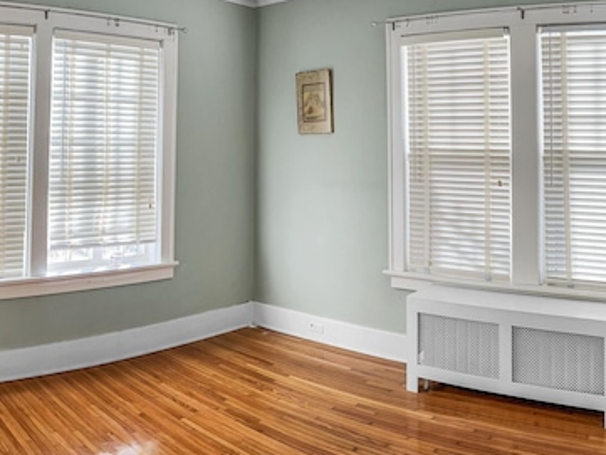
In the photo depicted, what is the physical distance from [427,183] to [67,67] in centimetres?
252

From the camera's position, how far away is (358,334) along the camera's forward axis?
4.82 m

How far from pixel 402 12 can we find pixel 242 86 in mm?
1401

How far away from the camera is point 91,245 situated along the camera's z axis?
4235 mm

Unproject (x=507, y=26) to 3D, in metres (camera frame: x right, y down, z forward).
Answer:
(1.24, -1.24, 4.20)

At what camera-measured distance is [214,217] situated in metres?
5.09

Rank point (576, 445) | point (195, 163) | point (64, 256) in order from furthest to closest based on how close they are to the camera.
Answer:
point (195, 163) > point (64, 256) > point (576, 445)

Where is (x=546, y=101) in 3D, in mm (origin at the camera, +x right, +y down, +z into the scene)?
(1456, -762, 4155)

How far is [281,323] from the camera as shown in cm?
528

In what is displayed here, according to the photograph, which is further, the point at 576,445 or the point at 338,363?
the point at 338,363

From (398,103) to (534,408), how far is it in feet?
6.99

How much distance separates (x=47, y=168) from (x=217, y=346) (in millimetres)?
1843

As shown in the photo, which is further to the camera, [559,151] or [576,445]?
[559,151]

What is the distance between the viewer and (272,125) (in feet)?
17.3

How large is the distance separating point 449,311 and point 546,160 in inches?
43.6

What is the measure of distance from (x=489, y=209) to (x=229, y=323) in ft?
7.27

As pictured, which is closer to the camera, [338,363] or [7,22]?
[7,22]

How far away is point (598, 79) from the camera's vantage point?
4031 mm

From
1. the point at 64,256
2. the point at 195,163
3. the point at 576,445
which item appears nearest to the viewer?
the point at 576,445

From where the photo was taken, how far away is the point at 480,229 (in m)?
4.36

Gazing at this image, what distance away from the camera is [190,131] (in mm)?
4858

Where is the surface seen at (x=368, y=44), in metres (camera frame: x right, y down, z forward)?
(0.45, -1.30, 4.71)

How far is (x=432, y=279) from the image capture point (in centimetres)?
449
